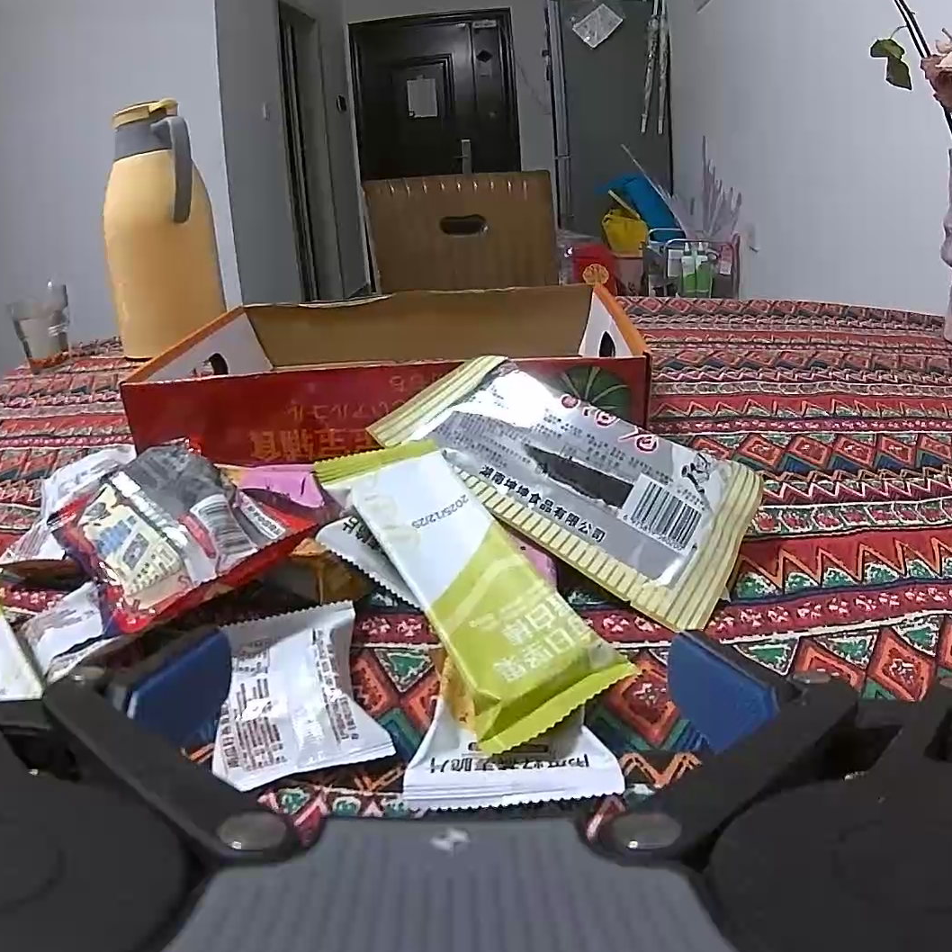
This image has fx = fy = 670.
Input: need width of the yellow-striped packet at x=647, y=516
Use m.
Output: 0.066
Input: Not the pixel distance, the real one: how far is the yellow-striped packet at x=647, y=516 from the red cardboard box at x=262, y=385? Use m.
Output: 0.229
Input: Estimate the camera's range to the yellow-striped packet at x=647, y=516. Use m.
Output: 0.277
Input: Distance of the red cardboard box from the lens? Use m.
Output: 0.378
